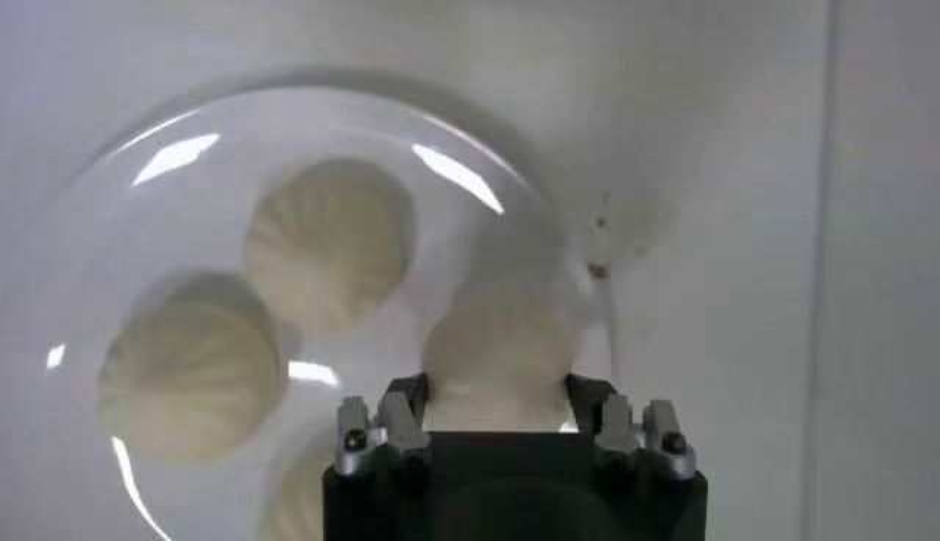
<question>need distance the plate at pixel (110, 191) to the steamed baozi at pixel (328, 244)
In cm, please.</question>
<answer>12 cm</answer>
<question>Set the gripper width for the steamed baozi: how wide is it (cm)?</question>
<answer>9 cm</answer>
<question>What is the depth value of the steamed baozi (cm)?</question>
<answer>28 cm</answer>
